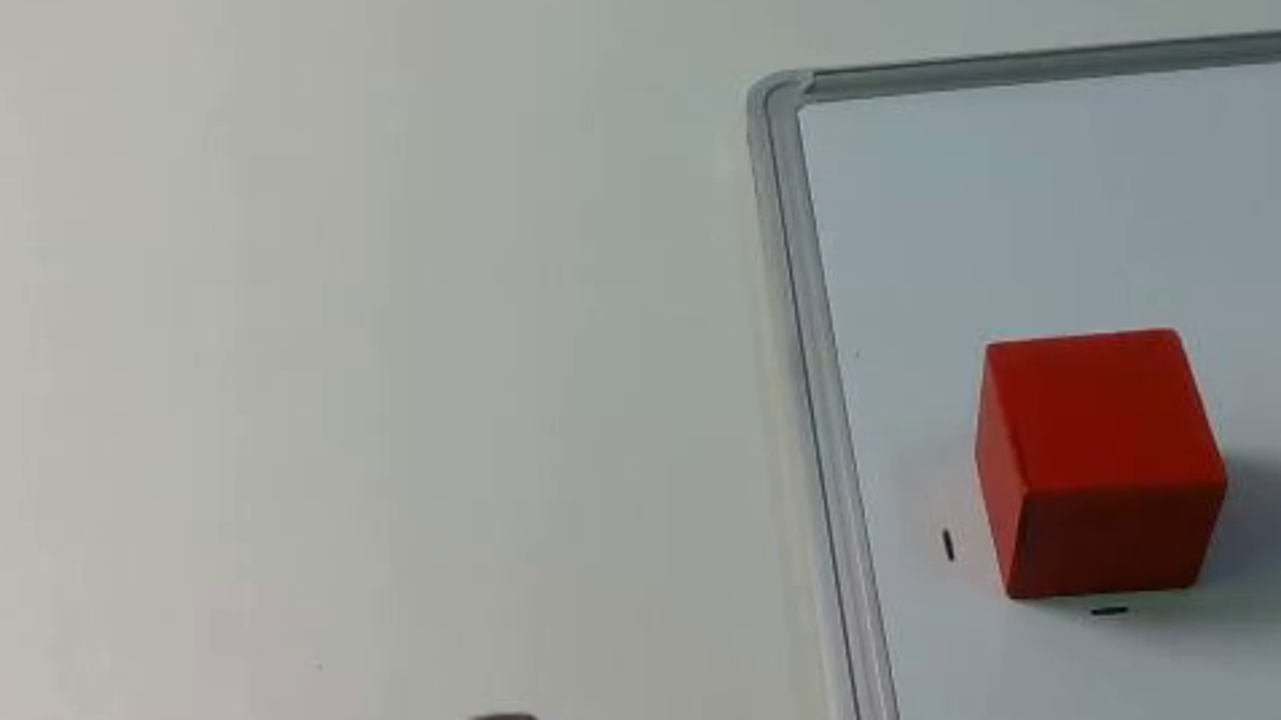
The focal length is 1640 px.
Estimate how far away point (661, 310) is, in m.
0.531
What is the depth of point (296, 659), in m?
0.452
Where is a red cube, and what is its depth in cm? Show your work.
Location: (1102, 463)
Opposite edges: (1090, 334), (1111, 591)
Apparent size = √((1111 - 1090)² + (591 - 334)²) = 258 px
Real size ≈ 6.8 cm
Depth = focal length · real size / apparent size = 1640 · 6.8 / 258 = 43.2 cm
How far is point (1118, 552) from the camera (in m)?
0.426
